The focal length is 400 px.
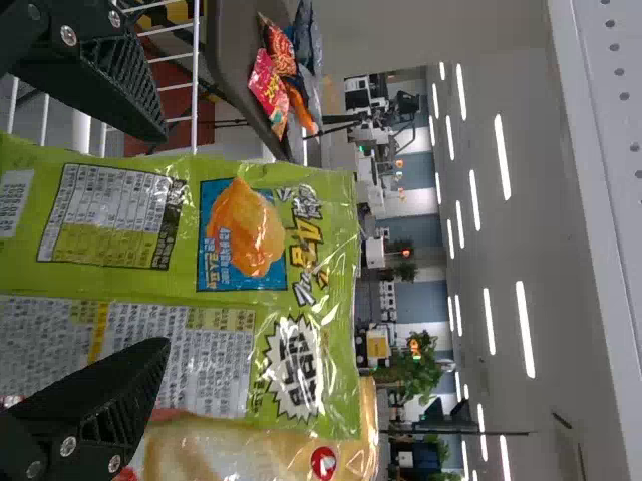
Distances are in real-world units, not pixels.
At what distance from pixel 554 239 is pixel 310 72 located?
3428mm

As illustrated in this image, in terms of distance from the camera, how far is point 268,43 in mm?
1300

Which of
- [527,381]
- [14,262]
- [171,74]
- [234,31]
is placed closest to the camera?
[14,262]

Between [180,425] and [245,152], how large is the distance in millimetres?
1503

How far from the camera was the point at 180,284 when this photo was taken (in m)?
0.208

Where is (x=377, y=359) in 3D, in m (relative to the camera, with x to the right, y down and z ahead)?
(0.965, 2.249, 7.312)

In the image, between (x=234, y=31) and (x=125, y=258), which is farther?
(x=234, y=31)

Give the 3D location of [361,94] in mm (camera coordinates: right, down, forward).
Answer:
(684, -2727, 7473)

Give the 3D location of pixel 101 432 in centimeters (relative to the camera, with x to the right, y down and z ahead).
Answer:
(-6.2, 5.4, 10.9)

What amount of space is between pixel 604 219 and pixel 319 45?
1.564 m

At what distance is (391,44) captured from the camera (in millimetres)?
2050

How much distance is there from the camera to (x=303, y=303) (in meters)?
0.218

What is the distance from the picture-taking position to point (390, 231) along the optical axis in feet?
26.302

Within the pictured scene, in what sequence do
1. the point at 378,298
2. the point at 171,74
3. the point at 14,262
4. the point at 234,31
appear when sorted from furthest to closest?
1. the point at 378,298
2. the point at 171,74
3. the point at 234,31
4. the point at 14,262

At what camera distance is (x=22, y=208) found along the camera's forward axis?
21.0 cm

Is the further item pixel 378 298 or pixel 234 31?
pixel 378 298

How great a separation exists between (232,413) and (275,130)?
3.926ft

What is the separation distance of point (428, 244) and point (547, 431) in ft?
13.449

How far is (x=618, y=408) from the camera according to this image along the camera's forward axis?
0.202 metres

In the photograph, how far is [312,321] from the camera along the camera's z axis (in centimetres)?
21.9

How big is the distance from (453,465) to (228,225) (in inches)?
333.46

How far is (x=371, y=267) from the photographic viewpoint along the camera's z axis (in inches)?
302.68

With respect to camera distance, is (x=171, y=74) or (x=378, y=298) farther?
(x=378, y=298)
